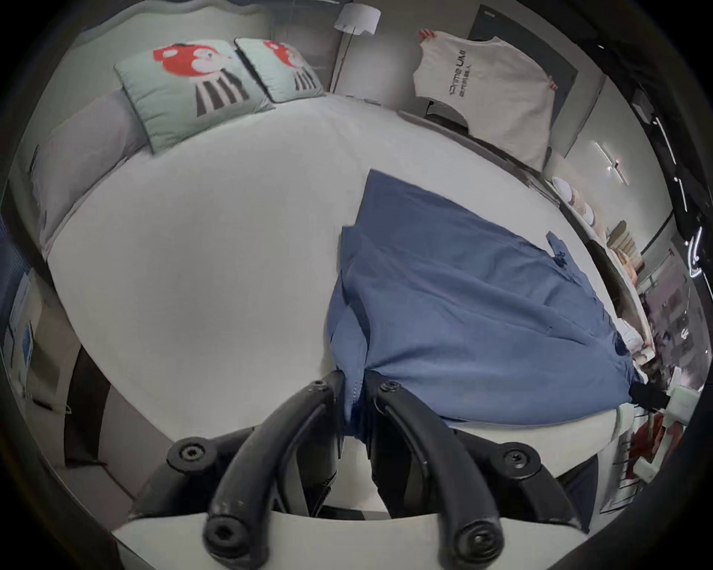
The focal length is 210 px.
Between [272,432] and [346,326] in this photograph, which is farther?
[346,326]

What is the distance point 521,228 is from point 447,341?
37.6 cm

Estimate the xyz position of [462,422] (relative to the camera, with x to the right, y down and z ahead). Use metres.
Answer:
(0.083, 0.109, 0.130)

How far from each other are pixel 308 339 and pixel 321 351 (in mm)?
12

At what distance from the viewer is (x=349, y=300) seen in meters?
0.163

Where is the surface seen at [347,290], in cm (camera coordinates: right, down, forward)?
(-0.7, 0.4, 16.6)

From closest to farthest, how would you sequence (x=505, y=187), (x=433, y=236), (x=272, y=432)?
(x=272, y=432), (x=433, y=236), (x=505, y=187)

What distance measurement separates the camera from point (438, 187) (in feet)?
1.076

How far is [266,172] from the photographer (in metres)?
0.248

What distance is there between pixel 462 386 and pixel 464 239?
18.2 cm

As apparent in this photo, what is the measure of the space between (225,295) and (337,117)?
0.621 meters

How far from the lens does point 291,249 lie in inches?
7.19

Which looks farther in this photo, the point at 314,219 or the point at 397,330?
the point at 314,219

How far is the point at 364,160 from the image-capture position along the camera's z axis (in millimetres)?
324

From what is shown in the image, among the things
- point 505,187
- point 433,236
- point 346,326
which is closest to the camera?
point 346,326

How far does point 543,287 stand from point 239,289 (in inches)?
14.37

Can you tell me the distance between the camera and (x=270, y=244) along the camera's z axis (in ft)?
0.593

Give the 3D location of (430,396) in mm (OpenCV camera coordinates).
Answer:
(54, 82, 135)

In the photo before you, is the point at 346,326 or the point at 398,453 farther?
the point at 346,326

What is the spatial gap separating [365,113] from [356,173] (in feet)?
1.919

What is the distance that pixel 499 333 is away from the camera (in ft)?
0.566

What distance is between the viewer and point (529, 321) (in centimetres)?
18.9

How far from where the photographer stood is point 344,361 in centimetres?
12.6
